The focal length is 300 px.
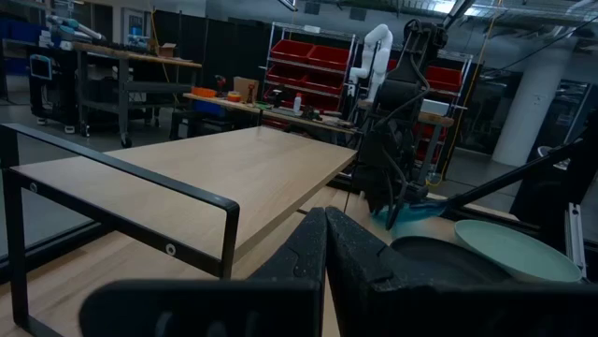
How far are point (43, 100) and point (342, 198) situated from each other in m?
4.29

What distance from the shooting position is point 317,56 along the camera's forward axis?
3.82 meters

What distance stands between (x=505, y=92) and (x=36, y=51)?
591.9 cm

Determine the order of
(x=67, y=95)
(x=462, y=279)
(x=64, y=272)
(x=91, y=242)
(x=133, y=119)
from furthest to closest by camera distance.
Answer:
(x=133, y=119), (x=67, y=95), (x=462, y=279), (x=91, y=242), (x=64, y=272)

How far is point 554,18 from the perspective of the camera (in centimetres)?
387.2

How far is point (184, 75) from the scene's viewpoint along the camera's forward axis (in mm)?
4049

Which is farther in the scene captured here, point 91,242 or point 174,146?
point 91,242

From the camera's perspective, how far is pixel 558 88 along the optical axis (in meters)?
4.10

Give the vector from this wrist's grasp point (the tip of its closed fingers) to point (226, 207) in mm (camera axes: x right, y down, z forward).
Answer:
(-50, 0, 52)

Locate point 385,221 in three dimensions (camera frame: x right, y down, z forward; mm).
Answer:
(175, 104, 630)

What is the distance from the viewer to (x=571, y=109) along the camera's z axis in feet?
13.54

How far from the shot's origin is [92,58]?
3.46m

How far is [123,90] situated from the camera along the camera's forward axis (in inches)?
130.72

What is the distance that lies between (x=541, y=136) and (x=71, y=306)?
5398mm

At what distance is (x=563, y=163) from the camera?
2.304 ft

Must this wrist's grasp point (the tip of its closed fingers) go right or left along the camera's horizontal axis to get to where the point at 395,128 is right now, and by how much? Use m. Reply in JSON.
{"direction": "right", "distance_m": 0.149}

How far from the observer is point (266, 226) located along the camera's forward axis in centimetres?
21.9

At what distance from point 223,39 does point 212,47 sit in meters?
0.18

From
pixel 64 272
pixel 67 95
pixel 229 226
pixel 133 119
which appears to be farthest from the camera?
pixel 133 119

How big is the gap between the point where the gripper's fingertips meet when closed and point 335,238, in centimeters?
2.5

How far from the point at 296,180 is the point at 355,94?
105.95 inches

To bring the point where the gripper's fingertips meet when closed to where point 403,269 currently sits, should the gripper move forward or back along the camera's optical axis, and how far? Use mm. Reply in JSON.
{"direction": "back", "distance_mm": 47}

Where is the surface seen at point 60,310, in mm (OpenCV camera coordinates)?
(-235, 135, 291)

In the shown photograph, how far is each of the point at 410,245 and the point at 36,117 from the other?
4.60m

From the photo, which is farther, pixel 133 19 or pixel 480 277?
pixel 133 19

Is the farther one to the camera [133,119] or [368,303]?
[133,119]

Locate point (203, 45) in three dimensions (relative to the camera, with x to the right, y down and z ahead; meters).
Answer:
(-1.312, -1.683, 4.029)
